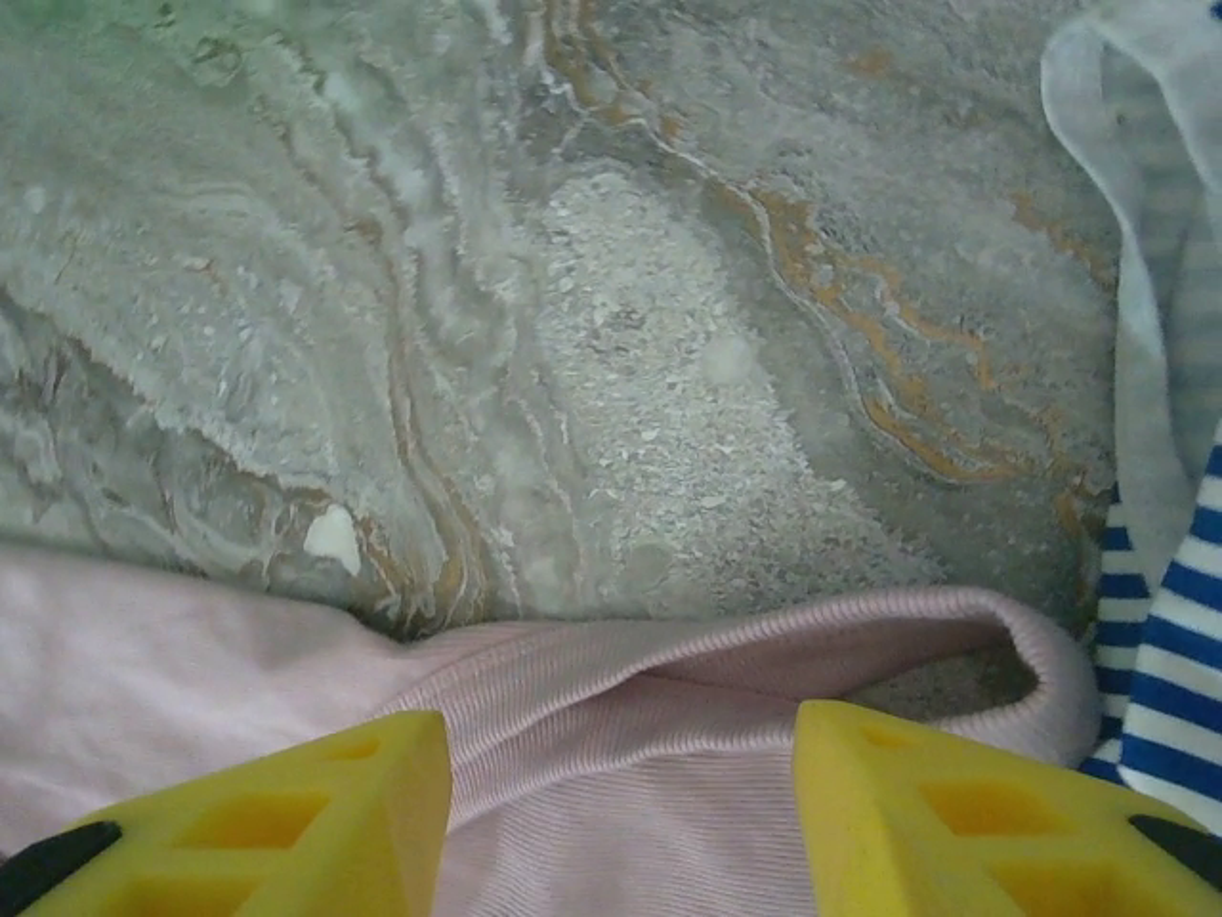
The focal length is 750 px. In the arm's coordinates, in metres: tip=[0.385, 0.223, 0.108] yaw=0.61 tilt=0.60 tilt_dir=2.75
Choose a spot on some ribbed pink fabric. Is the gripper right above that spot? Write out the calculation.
Ribbed pink fabric: at (621, 746)
Where the gripper would land: (739, 637)
Offset right in the picture ≈ -0.026 m
Offset up in the picture ≈ -0.023 m
Picture right, in the arm's axes = (cos(yaw), sin(yaw)) = (cos(0.61), sin(0.61)) = (0.820, 0.573)
Picture up, in the arm's axes = (-sin(yaw), cos(yaw)) = (-0.573, 0.820)
Move = offset right × picture right + offset up × picture up = -0.026 × (0.820, 0.573) + (-0.023) × (-0.573, 0.820) = (-0.008, -0.034) m
New position = tip + move = (0.385, 0.223) + (-0.008, -0.034) = (0.377, 0.189) m
Distance to move = √((-0.008)² + (-0.034)²) = 0.035 m
Lined up (within 0.02 m)? 0.035 ≥ 0.02, so no
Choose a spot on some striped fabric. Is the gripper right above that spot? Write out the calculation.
Striped fabric: at (1131, 67)
Where the gripper would land: (739, 637)
Offset right in the picture ≈ 0.082 m
Offset up in the picture ≈ 0.117 m
Picture right, in the arm's axes = (cos(yaw), sin(yaw)) = (cos(0.61), sin(0.61)) = (0.820, 0.573)
Picture up, in the arm's axes = (-sin(yaw), cos(yaw)) = (-0.573, 0.820)
Move = offset right × picture right + offset up × picture up = 0.082 × (0.820, 0.573) + 0.117 × (-0.573, 0.820) = (0.000, 0.143) m
New position = tip + move = (0.385, 0.223) + (0.000, 0.143) = (0.385, 0.366) m
Distance to move = √(0.000² + 0.143²) = 0.143 m
Lined up (within 0.02 m)? 0.143 ≥ 0.02, so no
